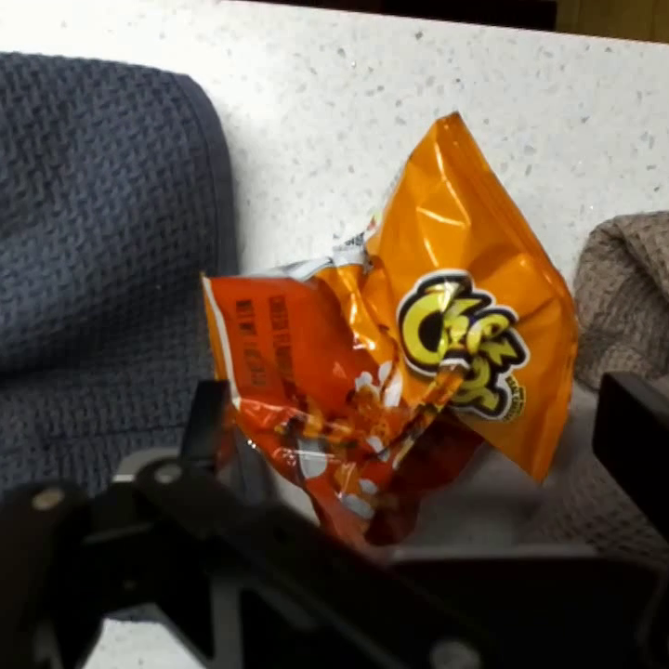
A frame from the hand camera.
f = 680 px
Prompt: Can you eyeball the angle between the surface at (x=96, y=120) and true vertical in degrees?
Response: 71°

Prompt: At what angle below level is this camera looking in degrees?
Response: 82°

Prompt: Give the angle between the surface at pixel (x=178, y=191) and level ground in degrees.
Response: 35°

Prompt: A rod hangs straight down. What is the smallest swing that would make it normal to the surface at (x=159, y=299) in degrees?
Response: 57°

